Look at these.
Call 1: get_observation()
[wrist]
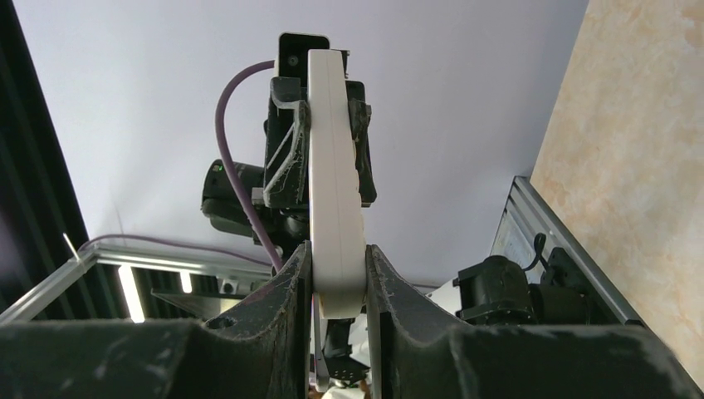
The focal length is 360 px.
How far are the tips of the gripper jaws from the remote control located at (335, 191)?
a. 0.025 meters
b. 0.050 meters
a

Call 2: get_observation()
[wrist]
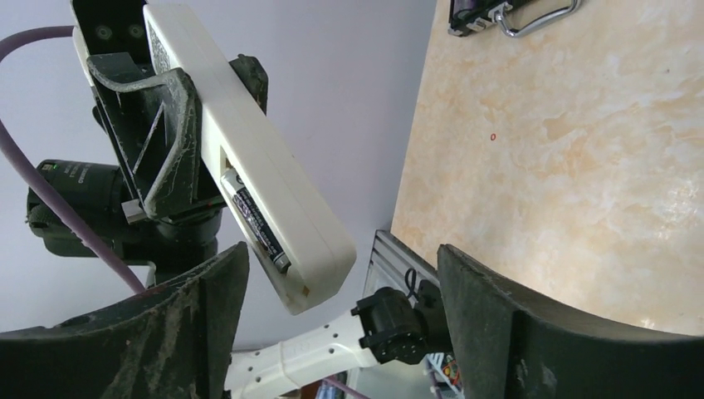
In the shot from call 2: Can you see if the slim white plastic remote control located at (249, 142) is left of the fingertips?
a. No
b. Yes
b

